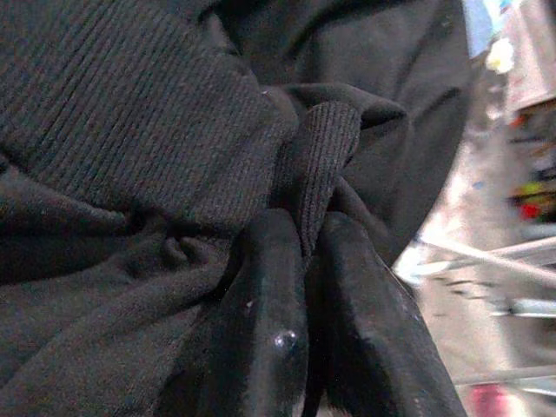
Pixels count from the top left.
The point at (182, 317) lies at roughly 3 inches from the camera.
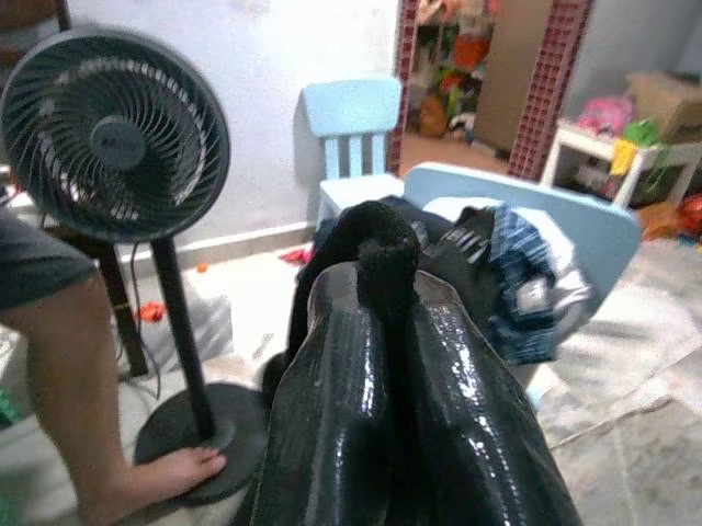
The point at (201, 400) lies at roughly 36 inches from the camera.
